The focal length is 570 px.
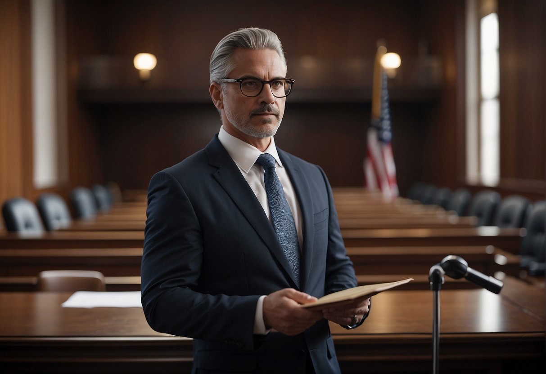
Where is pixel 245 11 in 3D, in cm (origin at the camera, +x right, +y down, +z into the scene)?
(-60, -377, 1223)

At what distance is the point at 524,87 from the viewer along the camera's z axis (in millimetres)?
7809

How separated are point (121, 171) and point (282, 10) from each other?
488 cm

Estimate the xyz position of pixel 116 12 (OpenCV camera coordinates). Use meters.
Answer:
(-3.35, -3.74, 12.20)

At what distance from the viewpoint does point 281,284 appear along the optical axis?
1.39m

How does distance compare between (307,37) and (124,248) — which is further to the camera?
(307,37)

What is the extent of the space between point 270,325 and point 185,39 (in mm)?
11616

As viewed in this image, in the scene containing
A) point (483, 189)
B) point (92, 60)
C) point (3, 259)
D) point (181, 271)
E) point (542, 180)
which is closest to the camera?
point (181, 271)

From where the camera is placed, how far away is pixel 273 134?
1460 mm

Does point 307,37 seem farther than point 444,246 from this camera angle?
Yes

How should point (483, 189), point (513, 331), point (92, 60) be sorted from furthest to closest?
1. point (92, 60)
2. point (483, 189)
3. point (513, 331)

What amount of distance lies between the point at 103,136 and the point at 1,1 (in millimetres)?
4559

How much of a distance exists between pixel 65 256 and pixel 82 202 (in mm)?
4455

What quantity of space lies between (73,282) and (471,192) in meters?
7.91

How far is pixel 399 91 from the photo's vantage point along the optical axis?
10750mm

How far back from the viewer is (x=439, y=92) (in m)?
10.8

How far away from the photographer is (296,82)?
1098 centimetres

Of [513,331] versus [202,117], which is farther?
[202,117]

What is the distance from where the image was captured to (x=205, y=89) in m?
10.8

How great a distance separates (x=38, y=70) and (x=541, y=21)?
7.47m

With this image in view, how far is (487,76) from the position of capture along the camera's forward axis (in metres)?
9.38

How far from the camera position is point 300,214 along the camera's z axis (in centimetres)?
152

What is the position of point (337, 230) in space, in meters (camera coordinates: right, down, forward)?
(0.19, 0.13, 1.66)
